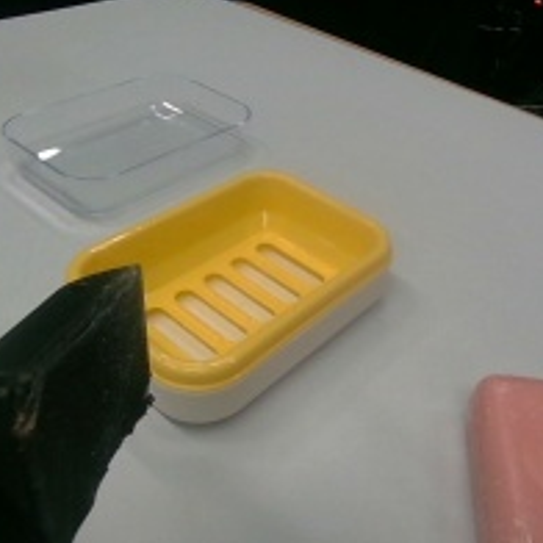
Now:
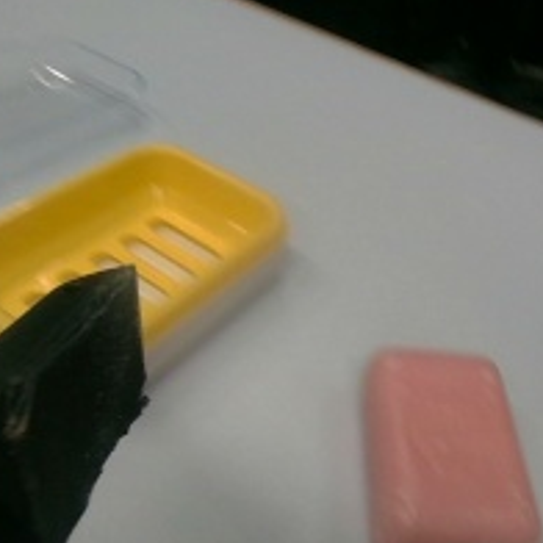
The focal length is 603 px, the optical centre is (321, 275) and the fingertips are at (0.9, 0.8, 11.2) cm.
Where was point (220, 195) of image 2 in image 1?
[325, 220]
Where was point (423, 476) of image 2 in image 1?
[538, 505]
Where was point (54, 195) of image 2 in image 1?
[166, 216]
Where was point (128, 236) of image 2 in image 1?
[238, 259]
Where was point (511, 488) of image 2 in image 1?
out of view
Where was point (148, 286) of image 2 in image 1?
[256, 307]
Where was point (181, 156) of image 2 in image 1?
[286, 180]
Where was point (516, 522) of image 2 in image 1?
out of view
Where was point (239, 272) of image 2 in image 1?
[342, 294]
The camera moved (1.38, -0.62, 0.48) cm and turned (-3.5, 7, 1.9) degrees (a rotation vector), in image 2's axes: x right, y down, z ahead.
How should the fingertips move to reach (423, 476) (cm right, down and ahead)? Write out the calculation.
Same point in image 1: (538, 505)
Lens distortion: small
Without the rotation = (538, 505) rotated by (3.5, -7, -1.9) degrees = (461, 451)
Disparity in x = 461 - 423 = 38 px
Pixels from centre = 461 - 321 = 140 px
Depth = (focal length * move right - pixels from centre * move ahead) / disparity = (603 * 1.38 - 140 * 0.48) / 38 = (832.14 - 67.2) / 38 = 764.94 / 38 = 20.1 cm
Right of the camera = (x - centre x) * depth / focal length = (423 - 321) * 20.1 / 603 = 3.4 cm
Down from the camera = (y - centre y) * depth / focal length = (476 - 275) * 20.1 / 603 = 6.7 cm
From the fingertips = (right, down, depth) - fingertips = (3.4, 6.7, 20.1) - (0.9, 0.8, 11.2) = (2.5, 5.9, 8.9) cm
Is that point where the fingertips would close? no
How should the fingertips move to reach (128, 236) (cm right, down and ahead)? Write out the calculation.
Same point in image 1: (238, 259)
Lens distortion: small
Without the rotation = (238, 259) rotated by (3.5, -7, -1.9) degrees = (160, 225)
Disparity in x = 160 - 128 = 32 px
Pixels from centre = 160 - 321 = -161 px
Depth = (focal length * move right - pixels from centre * move ahead) / disparity = (603 * 1.38 - (-161) * 0.48) / 32 = (832.14 - (-77.28)) / 32 = 909.42 / 32 = 28.4 cm
Right of the camera = (x - centre x) * depth / focal length = (128 - 321) * 28.4 / 603 = -9.1 cm
Down from the camera = (y - centre y) * depth / focal length = (236 - 275) * 28.4 / 603 = -1.8 cm
From the fingertips = (right, down, depth) - fingertips = (-9.1, -1.8, 28.4) - (0.9, 0.8, 11.2) = (-10.0, -2.6, 17.2) cm
Is that point where the fingertips would close? no
